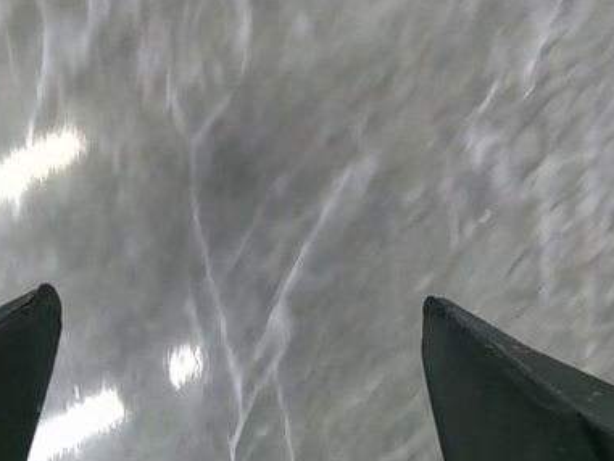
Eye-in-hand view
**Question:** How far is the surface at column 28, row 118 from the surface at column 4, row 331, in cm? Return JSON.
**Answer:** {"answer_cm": 17.9}

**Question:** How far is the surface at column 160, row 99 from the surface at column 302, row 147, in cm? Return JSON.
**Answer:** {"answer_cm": 7.0}

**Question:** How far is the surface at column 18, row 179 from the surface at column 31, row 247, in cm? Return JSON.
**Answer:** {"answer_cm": 3.0}

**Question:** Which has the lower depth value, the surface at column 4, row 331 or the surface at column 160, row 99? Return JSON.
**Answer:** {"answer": "surface at column 4, row 331"}

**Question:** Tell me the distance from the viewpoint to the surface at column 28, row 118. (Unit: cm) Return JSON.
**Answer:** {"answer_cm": 26.6}

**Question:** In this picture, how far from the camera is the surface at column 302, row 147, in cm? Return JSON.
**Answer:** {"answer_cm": 30.3}

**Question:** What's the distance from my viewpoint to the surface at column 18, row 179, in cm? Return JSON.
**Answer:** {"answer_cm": 26.7}

